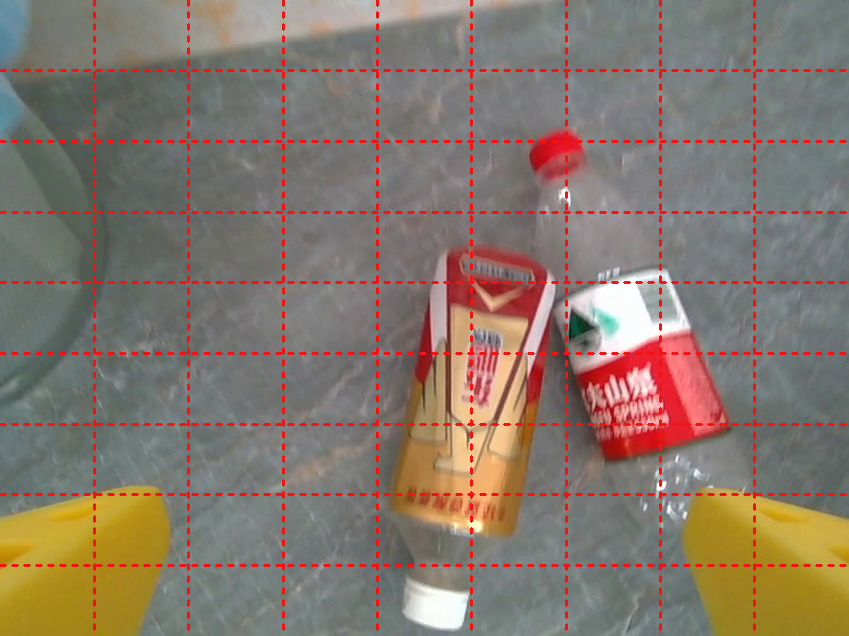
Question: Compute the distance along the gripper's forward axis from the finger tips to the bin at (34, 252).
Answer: Approximately 186 millimeters.

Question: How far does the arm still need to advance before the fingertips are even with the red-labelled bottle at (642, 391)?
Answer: The red-labelled bottle at (642, 391): 148 millimeters.

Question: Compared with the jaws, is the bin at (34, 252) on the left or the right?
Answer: I'd say left.

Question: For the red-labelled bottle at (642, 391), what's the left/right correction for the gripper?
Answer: Maybe 108 millimeters to the right.

